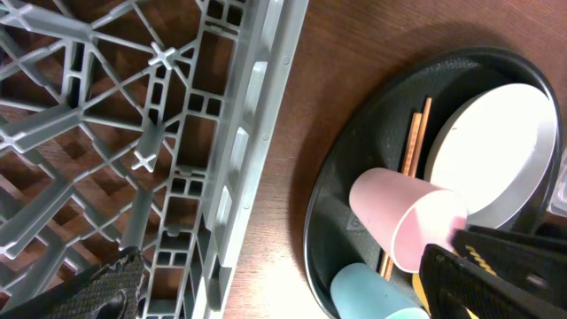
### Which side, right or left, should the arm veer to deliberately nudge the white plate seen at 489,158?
right

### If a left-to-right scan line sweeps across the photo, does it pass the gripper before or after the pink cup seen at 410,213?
before

